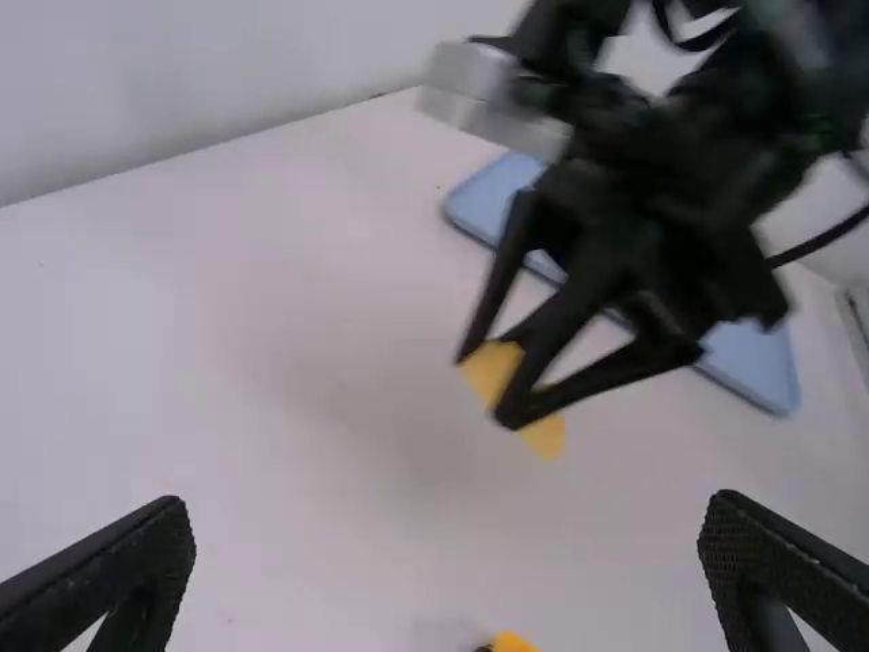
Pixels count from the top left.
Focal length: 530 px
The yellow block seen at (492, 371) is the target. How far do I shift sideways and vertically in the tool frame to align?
The gripper should go 19 mm right and 41 mm down.
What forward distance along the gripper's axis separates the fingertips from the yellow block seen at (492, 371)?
123 mm in the pointing direction.
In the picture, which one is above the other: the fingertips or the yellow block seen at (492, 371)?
The yellow block seen at (492, 371) appears above the fingertips in the picture.
